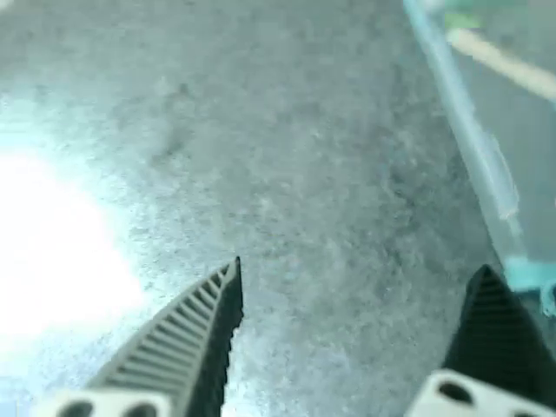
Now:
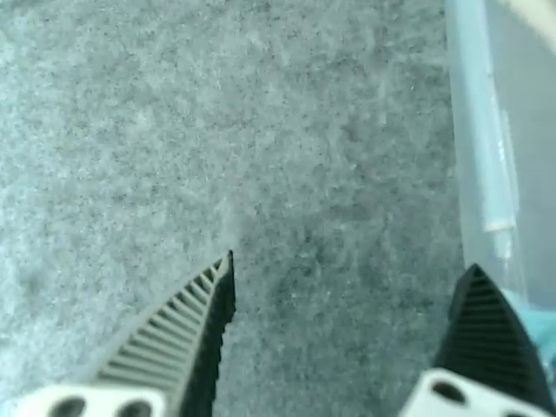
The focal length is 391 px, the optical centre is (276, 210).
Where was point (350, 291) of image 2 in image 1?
[411, 275]
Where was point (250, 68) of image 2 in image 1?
[312, 150]
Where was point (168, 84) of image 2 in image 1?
[266, 175]
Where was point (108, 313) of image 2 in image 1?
[271, 319]
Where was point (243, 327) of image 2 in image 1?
[352, 311]
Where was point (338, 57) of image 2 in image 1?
[366, 128]
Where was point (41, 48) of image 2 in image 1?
[184, 172]
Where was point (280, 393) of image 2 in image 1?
[383, 344]
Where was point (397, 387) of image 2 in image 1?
[454, 327]
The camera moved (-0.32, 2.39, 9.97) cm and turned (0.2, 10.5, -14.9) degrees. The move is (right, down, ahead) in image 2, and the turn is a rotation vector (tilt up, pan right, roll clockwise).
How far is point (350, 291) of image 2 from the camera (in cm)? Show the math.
In image 1: (411, 275)
Lens distortion: small
Corrected for the turn = (411, 275) rotated by (-0.2, -10.5, 14.9) degrees = (315, 296)
Disparity in x = 315 − 350 = -35 px
Pixels from centre = 315 − 276 = 39 px
Depth = (focal length × move right − pixels from centre × move ahead) ÷ disparity = (391 × (-0.32) − 39 × 9.97) ÷ (-35) = (-125.12 − 388.83) ÷ (-35) = -513.95 ÷ (-35) = 14.7 cm
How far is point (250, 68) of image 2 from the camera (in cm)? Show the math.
In image 1: (312, 150)
Lens distortion: small
Corrected for the turn = (312, 150) rotated by (-0.2, -10.5, 14.9) degrees = (255, 154)
Disparity in y = 154 − 68 = 86 px
Pixels from centre = 154 − 210 = -56 px
Depth = (focal length × move down − pixels from centre × move ahead) ÷ disparity = (391 × 2.39 − (-56) × 9.97) ÷ 86 = (934.49 − (-558.32)) ÷ 86 = 1492.81 ÷ 86 = 17.4 cm
